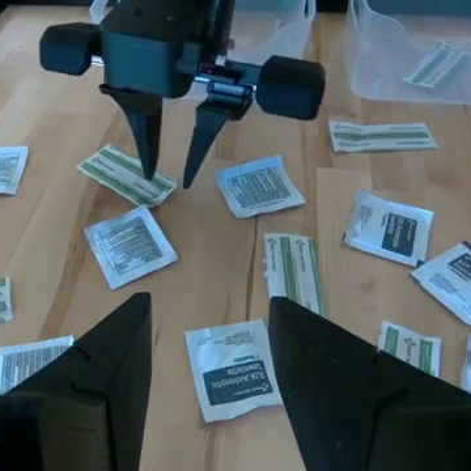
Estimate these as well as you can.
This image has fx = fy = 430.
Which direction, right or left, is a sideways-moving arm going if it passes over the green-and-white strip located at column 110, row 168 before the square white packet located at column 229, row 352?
right
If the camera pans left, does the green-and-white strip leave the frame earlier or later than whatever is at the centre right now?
later
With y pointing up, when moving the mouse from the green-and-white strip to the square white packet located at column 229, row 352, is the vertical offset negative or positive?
negative
